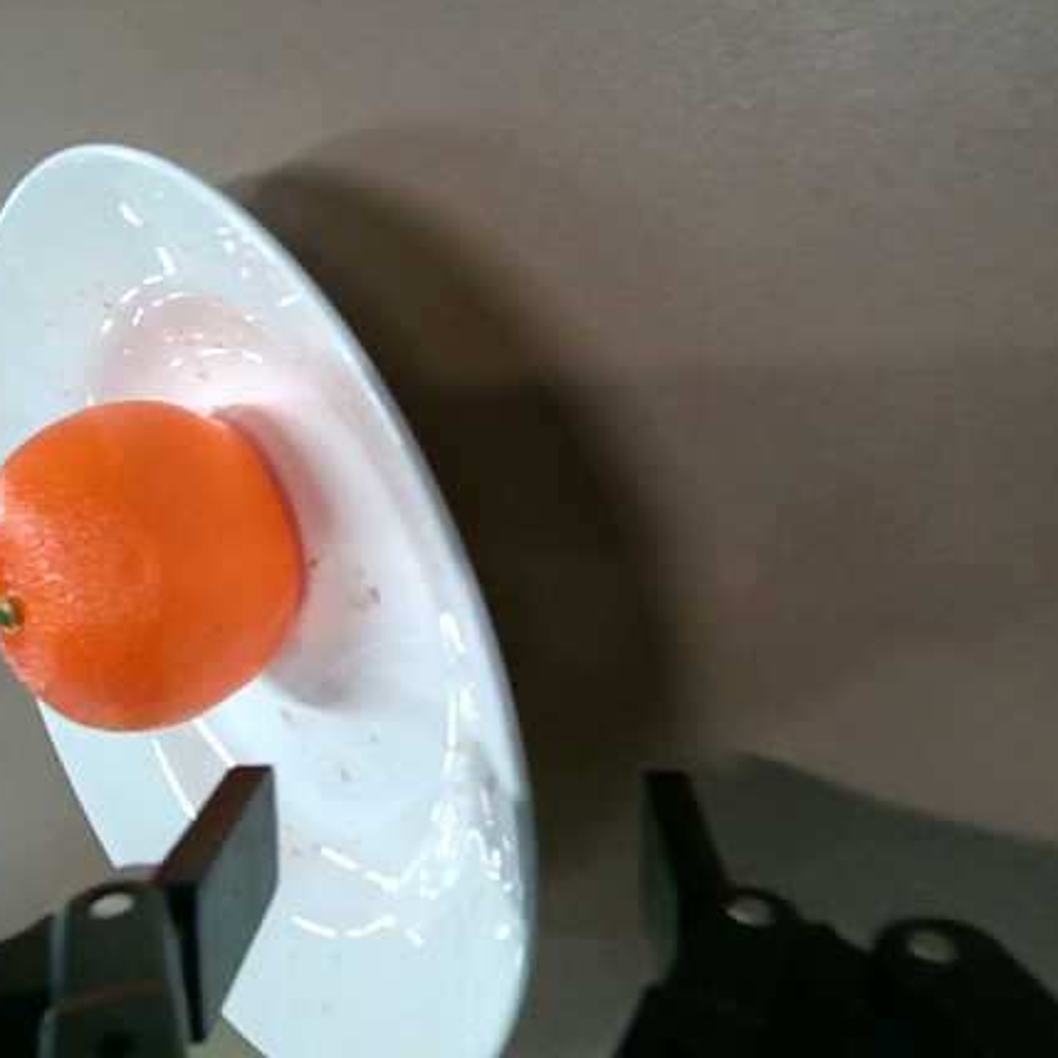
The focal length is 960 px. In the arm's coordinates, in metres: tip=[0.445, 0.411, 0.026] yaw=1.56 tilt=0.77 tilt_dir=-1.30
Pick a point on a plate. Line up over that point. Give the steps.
Plate: at (132, 285)
Spot straight below the gripper: (583, 735)
Gap right in the image ≈ -0.122 m
Gap up in the image ≈ 0.080 m
Image right, in the arm's axes = (cos(yaw), sin(yaw)) = (cos(1.56), sin(1.56)) = (0.011, 1.000)
Image up, in the arm's axes = (-sin(yaw), cos(yaw)) = (-1.000, 0.011)
Move = gap right × image right + gap up × image up = -0.122 × (0.011, 1.000) + 0.080 × (-1.000, 0.011) = (-0.081, -0.121) m
Target = tip + move = (0.445, 0.411) + (-0.081, -0.121) = (0.364, 0.290) m
Distance to move = √((-0.081)² + (-0.121)²) = 0.146 m
Lined up already (within 0.02 m)? 0.146 ≥ 0.02, so no
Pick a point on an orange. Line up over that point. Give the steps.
Orange: at (137, 540)
Spot straight below the gripper: (583, 735)
Gap right in the image ≈ -0.078 m
Gap up in the image ≈ 0.034 m
Image right, in the arm's axes = (cos(yaw), sin(yaw)) = (cos(1.56), sin(1.56)) = (0.011, 1.000)
Image up, in the arm's axes = (-sin(yaw), cos(yaw)) = (-1.000, 0.011)
Move = gap right × image right + gap up × image up = -0.078 × (0.011, 1.000) + 0.034 × (-1.000, 0.011) = (-0.035, -0.078) m
Target = tip + move = (0.445, 0.411) + (-0.035, -0.078) = (0.410, 0.333) m
Distance to move = √((-0.035)² + (-0.078)²) = 0.085 m
Lined up already (within 0.02 m)? 0.085 ≥ 0.02, so no
